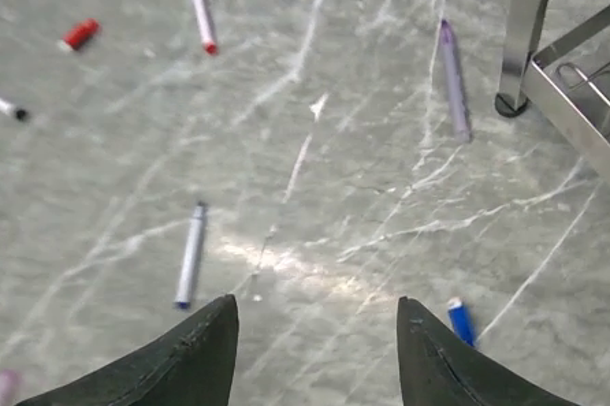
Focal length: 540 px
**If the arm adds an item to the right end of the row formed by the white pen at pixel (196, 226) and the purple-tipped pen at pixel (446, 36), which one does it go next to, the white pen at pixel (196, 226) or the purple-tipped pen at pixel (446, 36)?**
the purple-tipped pen

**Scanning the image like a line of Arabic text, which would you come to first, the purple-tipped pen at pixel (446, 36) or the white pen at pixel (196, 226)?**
the purple-tipped pen

